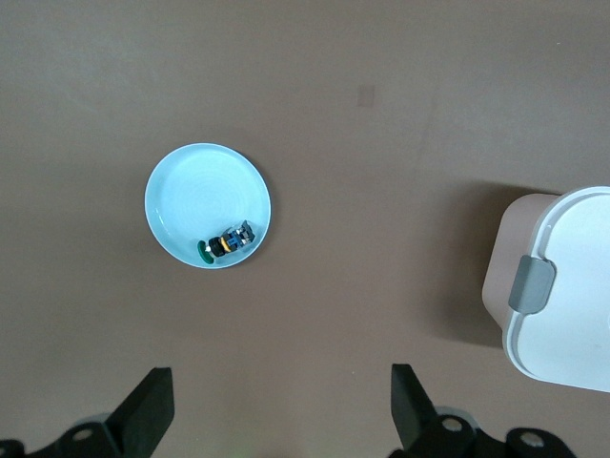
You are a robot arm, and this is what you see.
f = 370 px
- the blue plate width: 19 cm.
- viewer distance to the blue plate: 55 cm.
